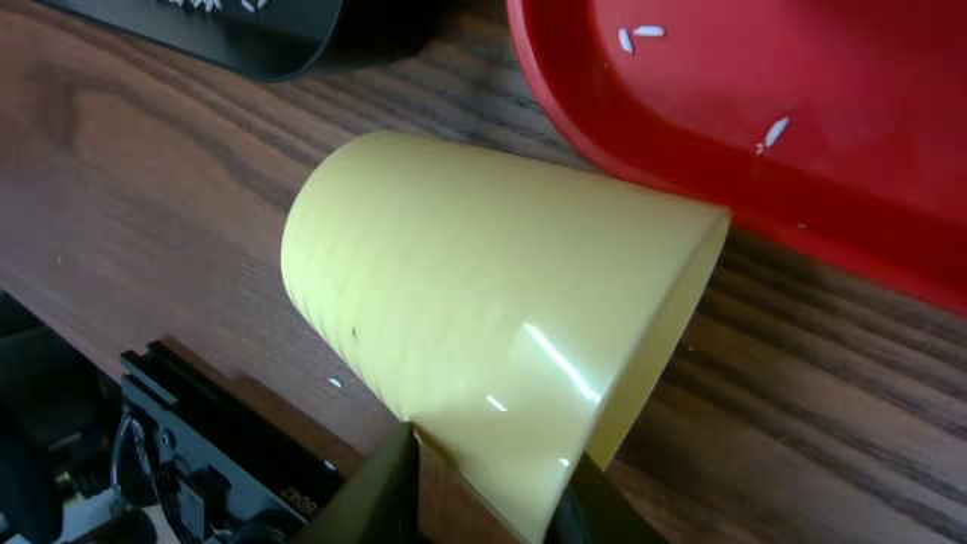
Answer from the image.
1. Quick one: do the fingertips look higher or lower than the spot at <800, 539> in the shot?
higher
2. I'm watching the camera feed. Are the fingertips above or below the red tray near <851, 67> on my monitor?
below
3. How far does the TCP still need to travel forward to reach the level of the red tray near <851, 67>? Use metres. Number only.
0.033
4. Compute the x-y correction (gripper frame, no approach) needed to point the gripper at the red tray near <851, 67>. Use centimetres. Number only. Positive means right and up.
7.3, 6.7
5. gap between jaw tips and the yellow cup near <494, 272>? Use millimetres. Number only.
37
